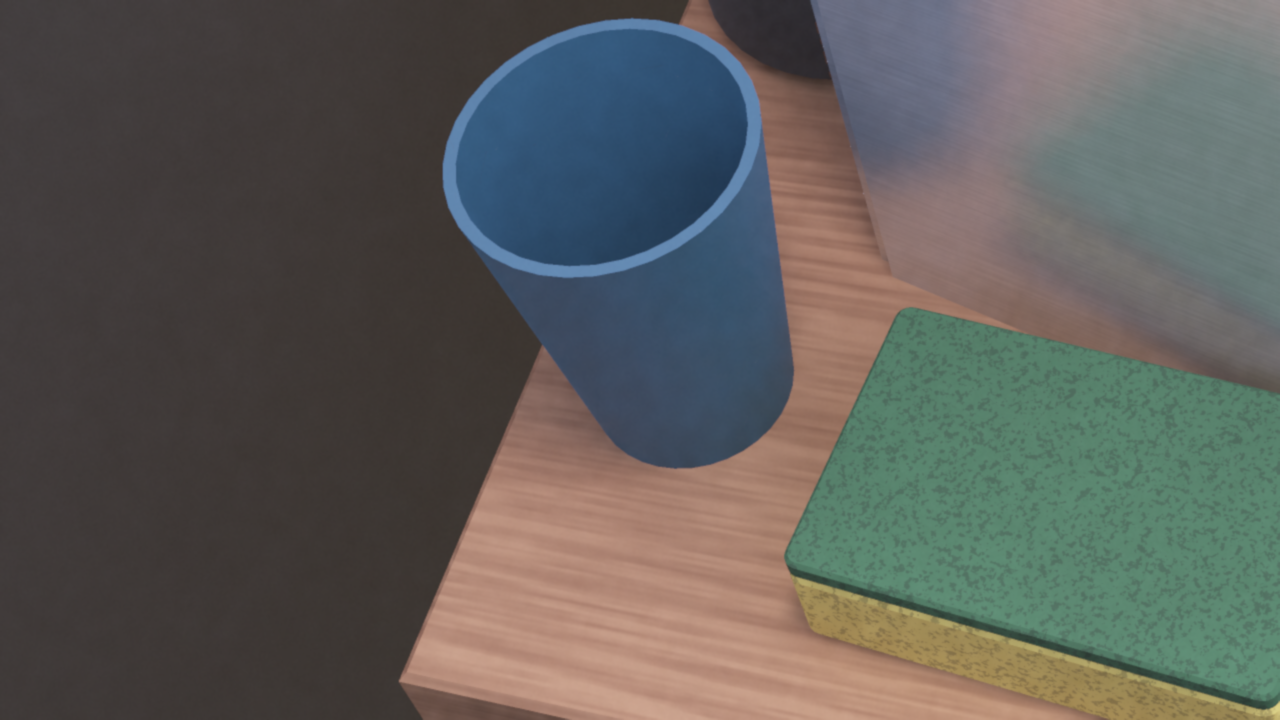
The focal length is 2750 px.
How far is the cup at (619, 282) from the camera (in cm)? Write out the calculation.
Physical span ≈ 11.0 cm
Edges: (585, 25), (643, 461)
Apparent span = √((643 - 585)² + (461 - 25)²) = 440 px
Distance = focal length × physical span / apparent span = 2750 × 11.0 / 440 = 68.8 cm
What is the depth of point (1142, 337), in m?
0.639
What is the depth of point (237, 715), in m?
1.040
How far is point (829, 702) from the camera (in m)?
0.626
